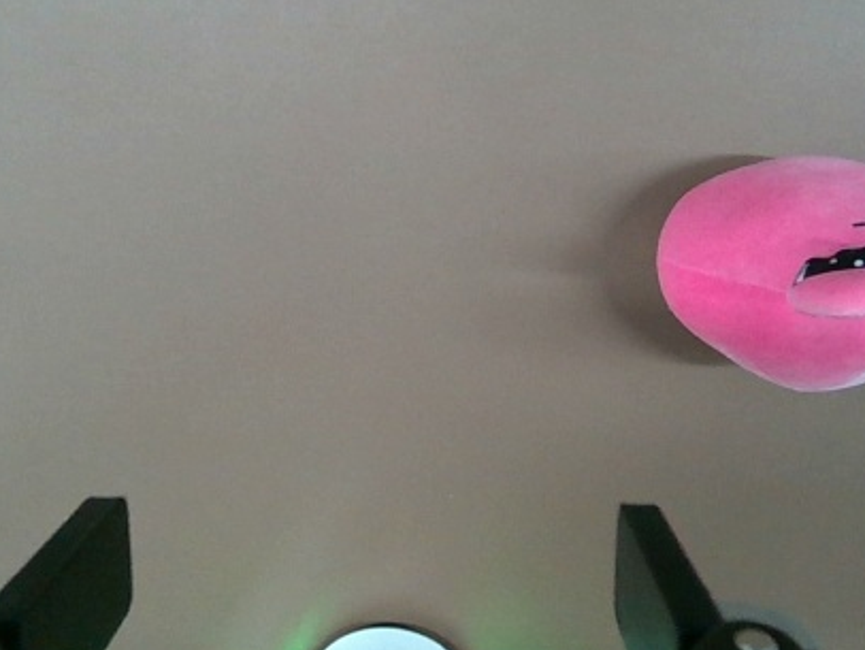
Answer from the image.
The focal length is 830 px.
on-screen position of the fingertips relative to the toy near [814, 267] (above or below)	below
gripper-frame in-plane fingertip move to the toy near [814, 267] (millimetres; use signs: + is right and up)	[215, 26]
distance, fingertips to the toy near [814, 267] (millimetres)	349
